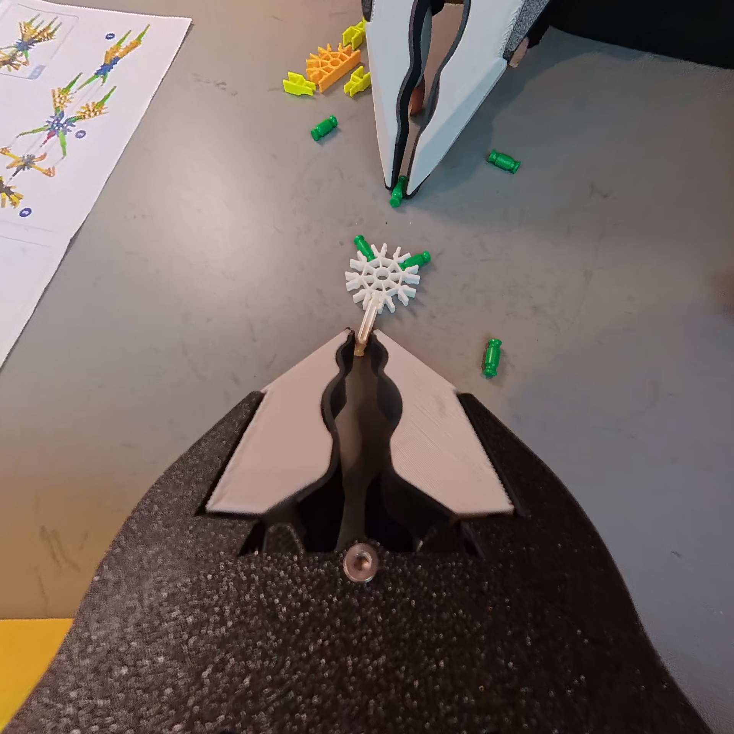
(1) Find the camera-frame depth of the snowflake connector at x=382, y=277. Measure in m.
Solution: about 0.162 m
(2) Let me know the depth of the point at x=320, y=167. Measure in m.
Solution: about 0.184 m
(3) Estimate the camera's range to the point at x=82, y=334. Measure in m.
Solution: about 0.159 m
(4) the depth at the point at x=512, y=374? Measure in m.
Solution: about 0.148 m
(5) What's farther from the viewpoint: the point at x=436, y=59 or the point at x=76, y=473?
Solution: the point at x=436, y=59
